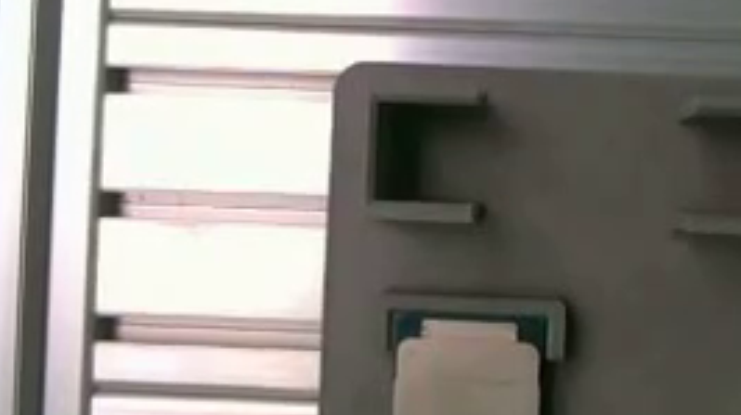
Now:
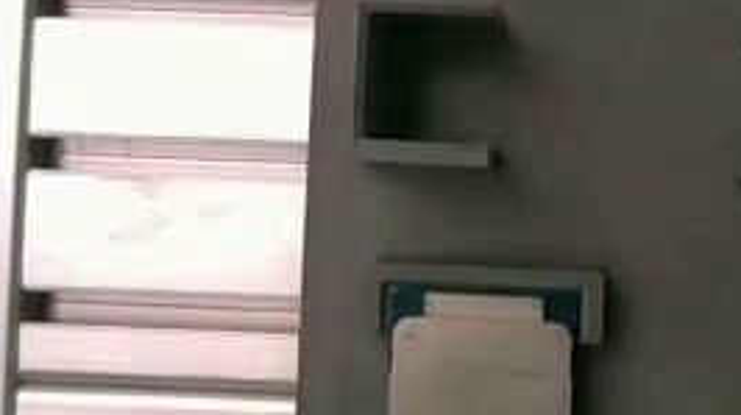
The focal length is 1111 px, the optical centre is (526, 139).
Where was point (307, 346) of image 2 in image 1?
[327, 362]
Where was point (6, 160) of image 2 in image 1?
[82, 210]
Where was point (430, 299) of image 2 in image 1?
[426, 324]
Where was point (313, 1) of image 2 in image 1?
[332, 80]
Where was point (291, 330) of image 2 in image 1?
[314, 347]
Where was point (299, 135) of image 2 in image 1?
[320, 190]
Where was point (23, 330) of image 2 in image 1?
[97, 348]
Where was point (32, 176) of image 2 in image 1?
[102, 224]
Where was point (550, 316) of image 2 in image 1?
[522, 337]
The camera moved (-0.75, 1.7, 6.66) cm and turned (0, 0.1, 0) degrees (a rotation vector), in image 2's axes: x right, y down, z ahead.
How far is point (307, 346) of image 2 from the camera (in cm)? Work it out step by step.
Same point in image 1: (327, 362)
Lens distortion: small
With the camera's turn undone = (327, 362) rotated by (0, -0.1, 0) degrees = (325, 362)
Parallax in x = 325 - 307 = 18 px
Pixels from centre = 325 - 526 = -201 px
Depth = (focal length × move right - pixels from centre × move ahead) / parallax = (1111 × (-0.75) - (-201) × 6.66) / 18 = (-833.25 - (-1338.66)) / 18 = 505.41 / 18 = 28.1 cm
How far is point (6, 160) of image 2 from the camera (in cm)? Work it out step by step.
Same point in image 1: (82, 210)
Lens distortion: small
With the camera's turn undone = (82, 210) rotated by (0, -0.1, 0) degrees = (80, 210)
Parallax in x = 80 - 6 = 74 px
Pixels from centre = 80 - 526 = -446 px
Depth = (focal length × move right - pixels from centre × move ahead) / parallax = (1111 × (-0.75) - (-446) × 6.66) / 74 = (-833.25 - (-2970.36)) / 74 = 2137.11 / 74 = 28.9 cm
